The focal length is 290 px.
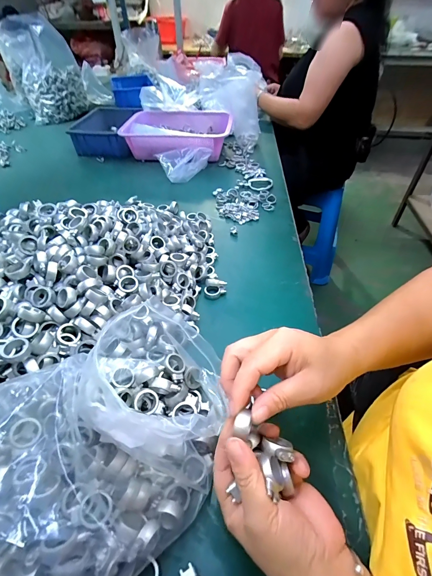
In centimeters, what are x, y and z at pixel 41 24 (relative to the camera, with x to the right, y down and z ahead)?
(-58.8, -88.7, 97.1)

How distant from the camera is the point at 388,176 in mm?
1921

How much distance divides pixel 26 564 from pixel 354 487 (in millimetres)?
281

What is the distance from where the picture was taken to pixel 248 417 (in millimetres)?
230

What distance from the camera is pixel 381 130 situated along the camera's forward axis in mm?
1997

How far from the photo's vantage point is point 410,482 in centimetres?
20.2

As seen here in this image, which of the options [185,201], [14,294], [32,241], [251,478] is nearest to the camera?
[251,478]

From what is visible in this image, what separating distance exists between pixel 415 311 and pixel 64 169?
36.40 inches

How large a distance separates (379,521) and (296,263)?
1.194 feet

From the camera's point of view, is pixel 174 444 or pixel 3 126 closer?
pixel 174 444

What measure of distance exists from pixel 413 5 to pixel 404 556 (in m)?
1.731

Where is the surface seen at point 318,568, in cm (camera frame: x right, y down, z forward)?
(6.8, 18.5, 19.1)

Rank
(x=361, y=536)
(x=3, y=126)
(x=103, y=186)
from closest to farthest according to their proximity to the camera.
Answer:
(x=361, y=536), (x=103, y=186), (x=3, y=126)

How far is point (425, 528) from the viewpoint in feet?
0.601

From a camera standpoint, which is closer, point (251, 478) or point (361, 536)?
point (251, 478)

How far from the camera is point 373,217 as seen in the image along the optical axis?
169.0 cm

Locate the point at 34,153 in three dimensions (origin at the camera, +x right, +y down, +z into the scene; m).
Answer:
(-0.564, -0.418, 0.896)

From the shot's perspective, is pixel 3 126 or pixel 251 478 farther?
pixel 3 126

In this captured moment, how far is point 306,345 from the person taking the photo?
0.801 feet

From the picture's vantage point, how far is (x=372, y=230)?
1.632 m

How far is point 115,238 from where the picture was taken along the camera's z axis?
0.416 m

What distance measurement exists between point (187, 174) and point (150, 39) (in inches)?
44.56

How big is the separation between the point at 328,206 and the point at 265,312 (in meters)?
0.960
